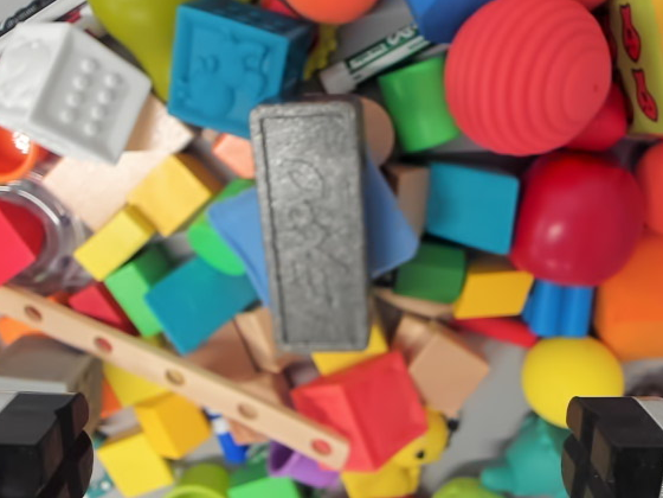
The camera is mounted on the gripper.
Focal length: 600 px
* **grey block (x, y):** (310, 223)
* **the yellow ball located at (571, 376) depth from viewpoint:** 37.2 cm
* **camera-to-spot at (261, 257) distance:** 33.3 cm
* **camera depth of the holed wooden strip located at (156, 364):** 37.5 cm
* **depth reading for the spot at (414, 146):** 34.6 cm
